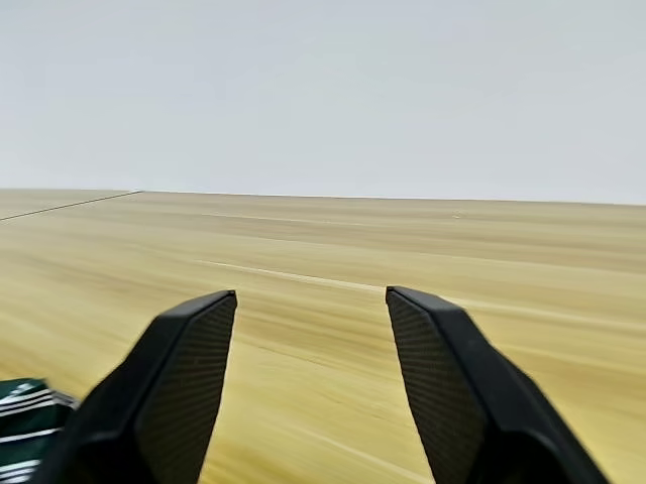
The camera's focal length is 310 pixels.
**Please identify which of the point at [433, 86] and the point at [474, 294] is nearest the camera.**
point at [474, 294]

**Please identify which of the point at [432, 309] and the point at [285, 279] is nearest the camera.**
point at [432, 309]

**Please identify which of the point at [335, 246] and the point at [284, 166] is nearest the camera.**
point at [335, 246]

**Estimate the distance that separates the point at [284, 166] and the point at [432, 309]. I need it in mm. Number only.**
579

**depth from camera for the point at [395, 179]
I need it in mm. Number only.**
551

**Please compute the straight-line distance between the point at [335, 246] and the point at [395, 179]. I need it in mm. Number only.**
244

